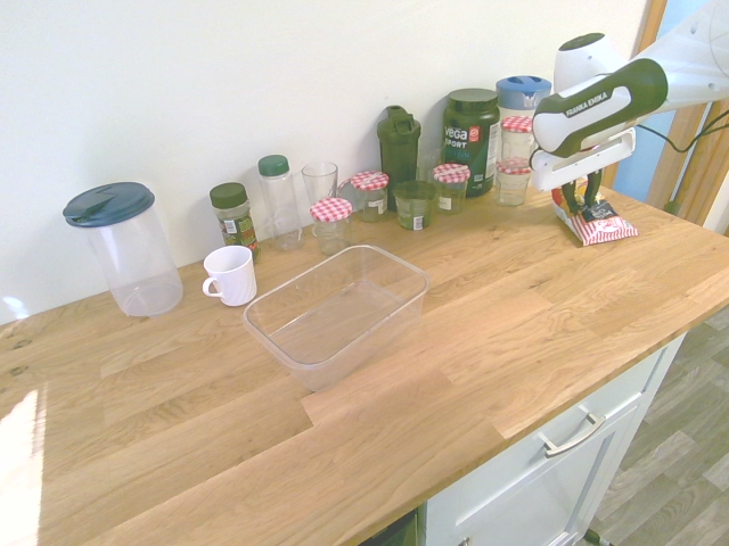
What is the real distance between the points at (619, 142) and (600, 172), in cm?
6.2
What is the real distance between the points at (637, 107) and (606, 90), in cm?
4.6
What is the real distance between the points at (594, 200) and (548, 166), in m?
0.161
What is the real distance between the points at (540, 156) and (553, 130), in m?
0.168
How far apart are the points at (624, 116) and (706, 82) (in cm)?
8.9
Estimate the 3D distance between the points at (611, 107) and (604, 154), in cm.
31.7
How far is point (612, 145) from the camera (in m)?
0.841
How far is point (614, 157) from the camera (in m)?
0.856
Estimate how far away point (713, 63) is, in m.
0.454
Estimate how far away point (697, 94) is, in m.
0.490
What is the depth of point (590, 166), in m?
0.857
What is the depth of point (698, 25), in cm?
46.1
